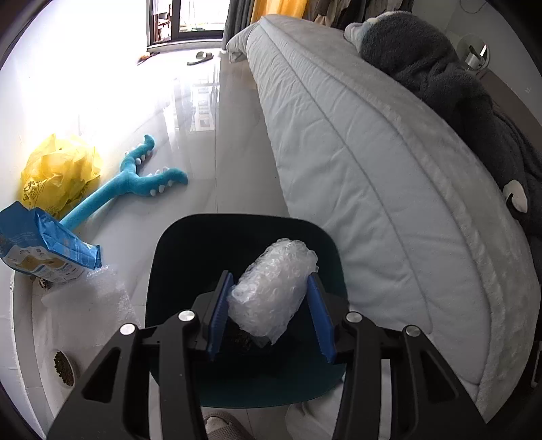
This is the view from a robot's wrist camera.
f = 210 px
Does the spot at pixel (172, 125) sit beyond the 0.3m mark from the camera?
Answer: Yep
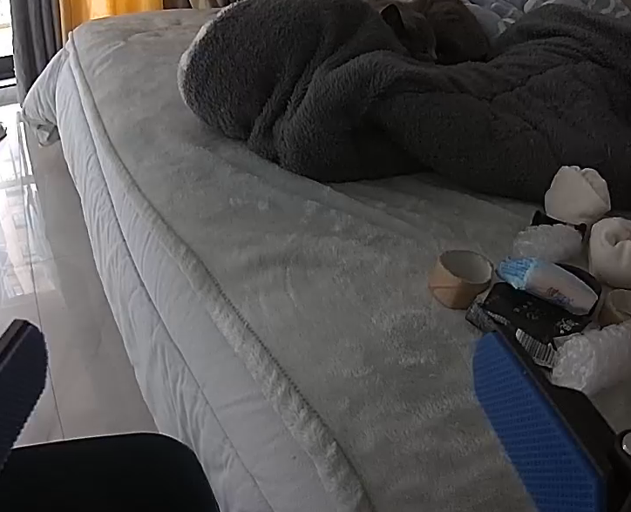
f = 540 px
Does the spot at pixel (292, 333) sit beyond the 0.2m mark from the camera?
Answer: Yep
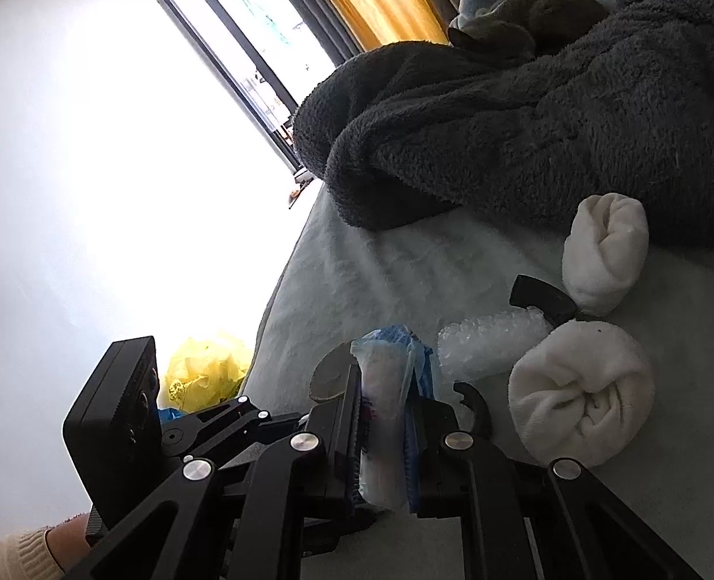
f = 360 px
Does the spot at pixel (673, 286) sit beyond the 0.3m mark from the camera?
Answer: Nope
